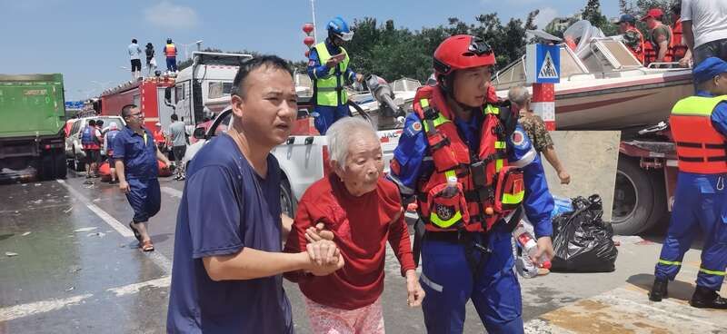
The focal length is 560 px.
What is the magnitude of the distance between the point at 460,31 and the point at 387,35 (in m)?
14.0

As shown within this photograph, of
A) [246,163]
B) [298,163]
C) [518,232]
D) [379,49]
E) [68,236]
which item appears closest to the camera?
[246,163]

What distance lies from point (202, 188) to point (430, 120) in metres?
1.24

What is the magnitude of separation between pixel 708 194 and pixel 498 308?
243 centimetres

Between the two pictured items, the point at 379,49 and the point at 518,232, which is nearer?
the point at 518,232

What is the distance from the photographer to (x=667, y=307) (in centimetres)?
416

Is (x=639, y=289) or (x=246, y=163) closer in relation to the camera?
(x=246, y=163)

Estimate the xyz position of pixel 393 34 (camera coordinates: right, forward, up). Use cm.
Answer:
(232, 4394, 1044)

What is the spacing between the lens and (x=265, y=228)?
6.09 feet

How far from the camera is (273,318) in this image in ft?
6.33

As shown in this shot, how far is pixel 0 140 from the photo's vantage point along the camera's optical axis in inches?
583

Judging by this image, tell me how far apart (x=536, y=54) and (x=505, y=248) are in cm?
376

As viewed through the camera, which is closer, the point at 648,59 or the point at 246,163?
the point at 246,163

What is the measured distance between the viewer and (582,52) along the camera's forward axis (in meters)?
8.41

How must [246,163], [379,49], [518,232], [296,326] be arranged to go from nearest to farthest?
[246,163] → [518,232] → [296,326] → [379,49]

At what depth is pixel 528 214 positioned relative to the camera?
274 cm

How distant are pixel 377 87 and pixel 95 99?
2469 cm

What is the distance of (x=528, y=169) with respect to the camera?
2.74 m

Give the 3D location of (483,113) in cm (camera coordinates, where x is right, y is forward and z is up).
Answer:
(57, 266, 25)

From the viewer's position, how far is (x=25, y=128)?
598 inches

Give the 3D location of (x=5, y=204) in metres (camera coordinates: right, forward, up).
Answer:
(-7.35, 11.52, -0.78)

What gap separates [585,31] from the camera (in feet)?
29.5

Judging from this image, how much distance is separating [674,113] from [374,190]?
10.0 ft
